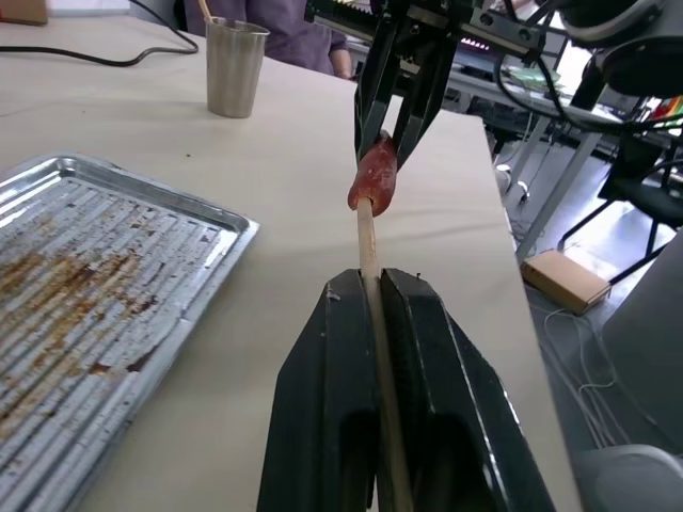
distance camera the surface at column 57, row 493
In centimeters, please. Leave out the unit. 12.4
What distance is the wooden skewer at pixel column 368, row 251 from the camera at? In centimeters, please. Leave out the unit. 11.2
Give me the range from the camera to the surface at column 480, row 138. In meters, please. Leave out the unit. 0.616
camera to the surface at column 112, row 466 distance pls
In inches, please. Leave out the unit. 5.4
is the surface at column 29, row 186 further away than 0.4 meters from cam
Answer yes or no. No
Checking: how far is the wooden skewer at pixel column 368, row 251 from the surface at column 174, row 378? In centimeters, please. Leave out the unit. 10.4
